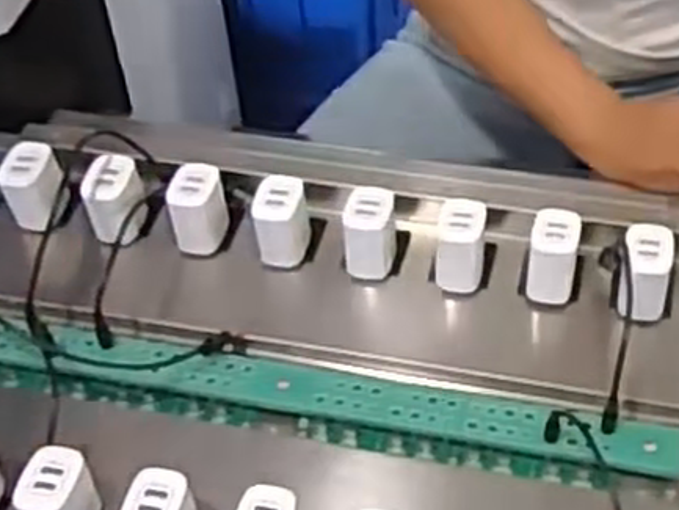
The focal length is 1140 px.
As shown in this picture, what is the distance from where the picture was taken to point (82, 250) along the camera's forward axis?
0.817 metres

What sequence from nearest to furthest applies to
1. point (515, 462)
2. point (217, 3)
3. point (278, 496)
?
point (278, 496) < point (515, 462) < point (217, 3)

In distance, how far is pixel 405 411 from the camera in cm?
68.0

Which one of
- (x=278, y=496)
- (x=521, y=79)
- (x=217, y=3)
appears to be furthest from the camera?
(x=217, y=3)

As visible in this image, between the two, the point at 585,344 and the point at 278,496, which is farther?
the point at 585,344

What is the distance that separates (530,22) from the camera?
0.846 meters

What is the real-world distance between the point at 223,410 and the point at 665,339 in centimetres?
28.0

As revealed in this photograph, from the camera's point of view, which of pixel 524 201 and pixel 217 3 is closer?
pixel 524 201

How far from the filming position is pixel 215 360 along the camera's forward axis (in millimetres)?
703

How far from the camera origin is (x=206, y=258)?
2.582 feet

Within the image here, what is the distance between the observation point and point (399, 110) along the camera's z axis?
1.072 meters

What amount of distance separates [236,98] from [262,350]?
0.631m

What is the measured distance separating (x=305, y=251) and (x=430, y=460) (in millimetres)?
176

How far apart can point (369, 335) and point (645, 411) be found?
0.690ft

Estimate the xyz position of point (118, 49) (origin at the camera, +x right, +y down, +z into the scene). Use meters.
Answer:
(-0.194, -0.181, 1.020)

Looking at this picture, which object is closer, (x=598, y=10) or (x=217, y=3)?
(x=598, y=10)

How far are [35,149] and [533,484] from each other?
0.400 metres

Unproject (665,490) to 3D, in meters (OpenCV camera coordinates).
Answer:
(0.190, 0.137, 0.652)

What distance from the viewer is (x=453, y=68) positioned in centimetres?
105.3

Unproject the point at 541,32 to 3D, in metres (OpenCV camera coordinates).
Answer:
(0.151, -0.166, 0.846)

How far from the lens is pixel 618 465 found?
651 millimetres

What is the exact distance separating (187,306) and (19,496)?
0.227 metres

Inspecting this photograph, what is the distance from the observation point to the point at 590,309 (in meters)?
0.758
